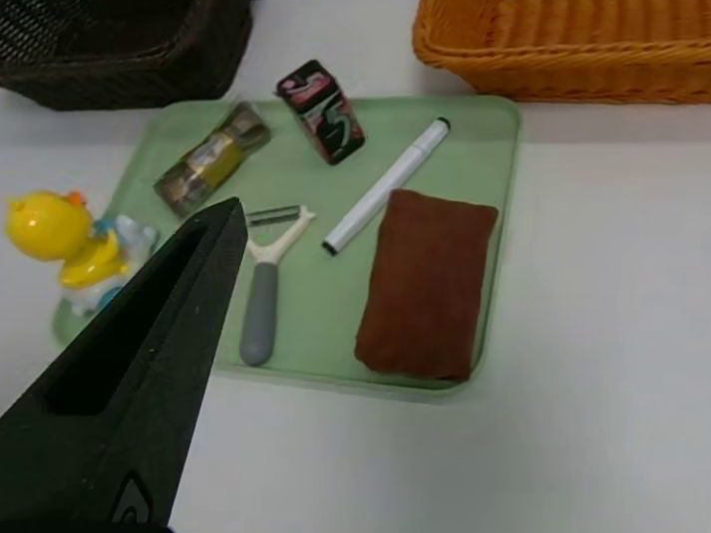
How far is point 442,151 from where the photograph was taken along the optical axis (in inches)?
21.53

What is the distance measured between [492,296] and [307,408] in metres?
0.155

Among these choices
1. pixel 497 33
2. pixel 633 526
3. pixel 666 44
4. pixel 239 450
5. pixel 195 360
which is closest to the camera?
pixel 195 360

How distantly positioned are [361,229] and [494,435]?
7.90 inches

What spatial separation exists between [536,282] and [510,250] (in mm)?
34

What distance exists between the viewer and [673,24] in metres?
0.521

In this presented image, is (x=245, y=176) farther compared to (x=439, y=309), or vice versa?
(x=245, y=176)

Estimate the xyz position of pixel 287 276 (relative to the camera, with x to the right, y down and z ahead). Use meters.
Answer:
(-0.052, 0.008, 0.532)

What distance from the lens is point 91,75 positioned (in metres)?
0.610

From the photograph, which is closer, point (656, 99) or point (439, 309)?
point (439, 309)

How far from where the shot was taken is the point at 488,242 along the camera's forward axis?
47.0cm

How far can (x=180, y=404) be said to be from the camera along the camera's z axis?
0.329 feet

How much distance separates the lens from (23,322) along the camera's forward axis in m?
0.599

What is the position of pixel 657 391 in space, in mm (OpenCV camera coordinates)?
(193, 80, 396)

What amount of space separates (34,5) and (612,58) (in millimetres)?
639

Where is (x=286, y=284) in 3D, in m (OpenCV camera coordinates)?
(-0.053, 0.014, 0.529)

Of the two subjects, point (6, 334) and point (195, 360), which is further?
point (6, 334)

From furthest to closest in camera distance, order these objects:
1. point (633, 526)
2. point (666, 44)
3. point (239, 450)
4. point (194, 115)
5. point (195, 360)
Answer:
point (194, 115), point (239, 450), point (666, 44), point (633, 526), point (195, 360)

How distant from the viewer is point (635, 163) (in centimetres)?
48.7

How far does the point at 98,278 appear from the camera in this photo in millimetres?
547

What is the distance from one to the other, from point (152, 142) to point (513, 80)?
0.360 m

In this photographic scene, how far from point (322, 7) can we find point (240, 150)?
0.206 meters

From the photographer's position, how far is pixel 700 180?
462mm
